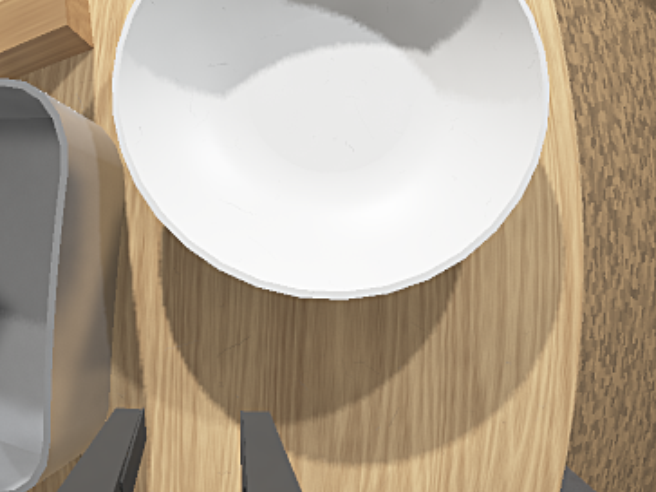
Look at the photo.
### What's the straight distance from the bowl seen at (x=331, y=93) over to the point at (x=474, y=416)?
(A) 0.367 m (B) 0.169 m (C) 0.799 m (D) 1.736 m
B

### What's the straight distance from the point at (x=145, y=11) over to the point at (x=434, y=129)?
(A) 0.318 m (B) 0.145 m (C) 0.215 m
B

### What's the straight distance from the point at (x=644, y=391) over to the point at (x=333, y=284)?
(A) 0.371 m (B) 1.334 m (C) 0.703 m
B

